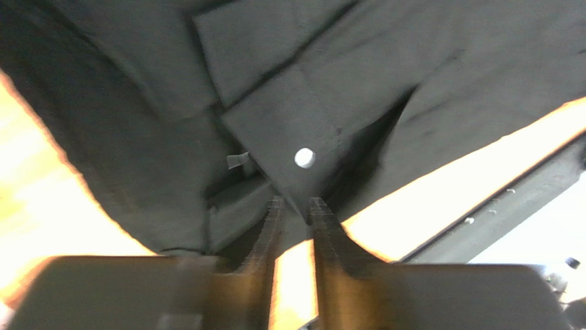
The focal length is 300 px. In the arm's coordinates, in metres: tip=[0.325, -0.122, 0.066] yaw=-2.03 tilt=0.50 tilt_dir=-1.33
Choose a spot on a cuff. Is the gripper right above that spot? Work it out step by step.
Cuff: at (282, 131)
Where the gripper would land: (265, 157)
Error right in the picture ≈ 0.012 m
Error up in the picture ≈ 0.015 m
Picture right, in the arm's axes = (cos(yaw), sin(yaw)) = (cos(-2.03), sin(-2.03)) = (-0.443, -0.896)
Picture up, in the arm's axes = (-sin(yaw), cos(yaw)) = (0.896, -0.443)
Move = error right × picture right + error up × picture up = 0.012 × (-0.443, -0.896) + 0.015 × (0.896, -0.443) = (0.008, -0.017) m
Target = tip + move = (0.325, -0.122) + (0.008, -0.017) = (0.333, -0.139) m
Distance to move = √(0.008² + (-0.017)²) = 0.019 m
Lined up (within 0.02 m)? 0.019 < 0.02, so yes
